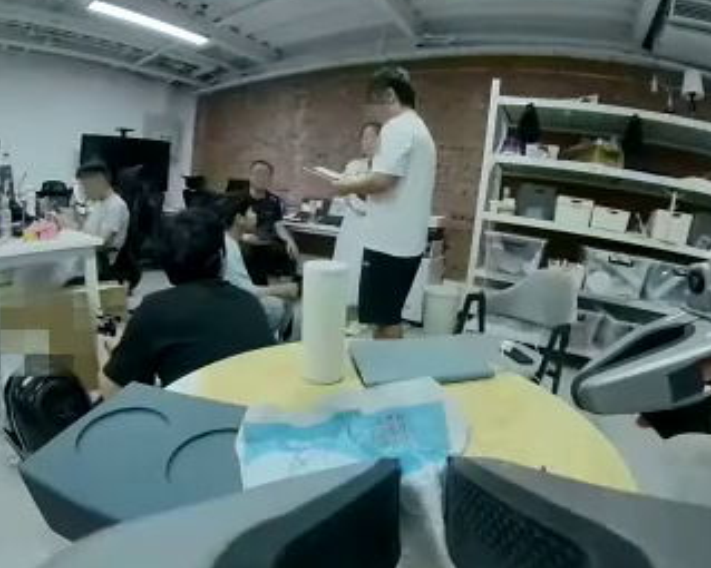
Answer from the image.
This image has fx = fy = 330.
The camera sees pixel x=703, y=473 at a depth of 94.5 cm.
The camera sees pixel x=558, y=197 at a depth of 206.7 cm.
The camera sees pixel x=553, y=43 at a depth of 226.1 cm.
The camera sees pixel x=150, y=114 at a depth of 423.4 cm.
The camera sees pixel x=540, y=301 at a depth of 137.6 cm.
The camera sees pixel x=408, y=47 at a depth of 302.1 cm.
